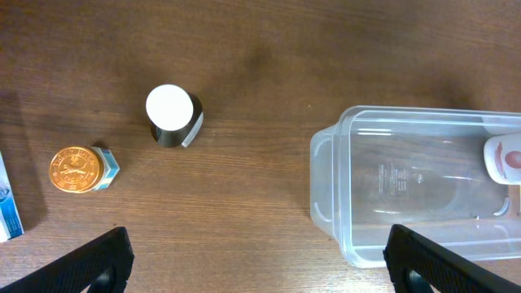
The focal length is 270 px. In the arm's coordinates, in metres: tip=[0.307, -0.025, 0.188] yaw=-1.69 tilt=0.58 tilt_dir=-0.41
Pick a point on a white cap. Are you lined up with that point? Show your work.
White cap: at (168, 101)
Where the gripper would land: (226, 194)
Gap right in the picture: about -0.046 m
Gap up in the picture: about 0.072 m
Picture right, in the arm's axes = (cos(yaw), sin(yaw)) = (cos(-1.69), sin(-1.69)) = (-0.119, -0.993)
Picture up, in the arm's axes = (-sin(yaw), cos(yaw)) = (0.993, -0.119)
Move = gap right * picture right + gap up * picture up = -0.046 * (-0.119, -0.993) + 0.072 * (0.993, -0.119) = (0.077, 0.037) m
Goal = tip + move = (0.307, -0.025) + (0.077, 0.037) = (0.384, 0.012) m
Length of the move = sqrt(0.077^2 + 0.037^2) = 0.085 m
Lined up (within 0.02 m)? 0.085 >= 0.02, so no
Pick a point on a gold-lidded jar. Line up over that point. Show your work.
Gold-lidded jar: at (76, 169)
Where the gripper would land: (226, 194)
Gap right in the picture: about -0.126 m
Gap up in the picture: about 0.025 m
Picture right, in the arm's axes = (cos(yaw), sin(yaw)) = (cos(-1.69), sin(-1.69)) = (-0.119, -0.993)
Picture up, in the arm's axes = (-sin(yaw), cos(yaw)) = (0.993, -0.119)
Move = gap right * picture right + gap up * picture up = -0.126 * (-0.119, -0.993) + 0.025 * (0.993, -0.119) = (0.040, 0.122) m
Goal = tip + move = (0.307, -0.025) + (0.040, 0.122) = (0.347, 0.097) m
Length of the move = sqrt(0.040^2 + 0.122^2) = 0.128 m
Already lined up (within 0.02 m)? 0.128 >= 0.02, so no
